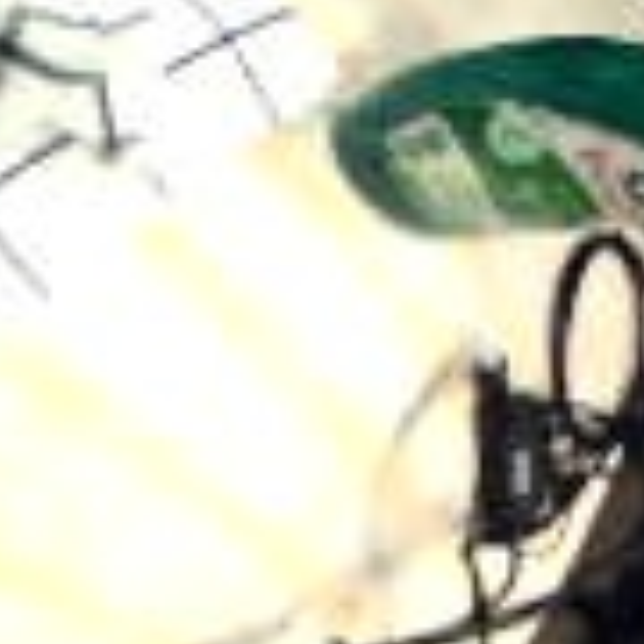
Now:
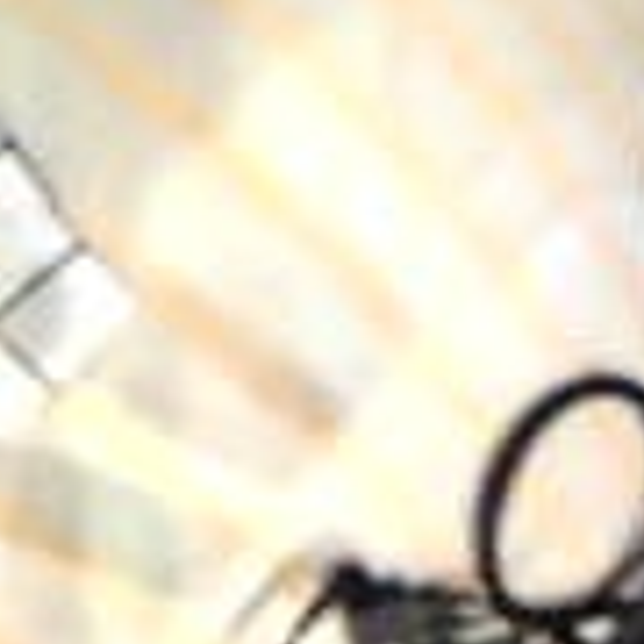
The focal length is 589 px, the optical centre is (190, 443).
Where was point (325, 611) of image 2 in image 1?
[469, 408]
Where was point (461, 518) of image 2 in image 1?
[541, 342]
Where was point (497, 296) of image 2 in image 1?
hidden
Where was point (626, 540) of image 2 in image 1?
[624, 388]
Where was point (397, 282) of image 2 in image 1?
hidden
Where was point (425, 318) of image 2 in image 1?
hidden
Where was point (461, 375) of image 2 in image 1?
hidden
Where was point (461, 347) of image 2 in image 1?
hidden
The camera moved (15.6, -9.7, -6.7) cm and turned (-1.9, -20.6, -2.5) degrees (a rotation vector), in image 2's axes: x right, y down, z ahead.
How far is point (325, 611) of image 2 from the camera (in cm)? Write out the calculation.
Match in image 1: (469, 408)
Lens distortion: too large to triangulate
Estimated depth ~ 26.6 cm
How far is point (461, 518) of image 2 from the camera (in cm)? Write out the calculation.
Match in image 1: (541, 342)
Lens distortion: too large to triangulate
Estimated depth ~ 26.2 cm
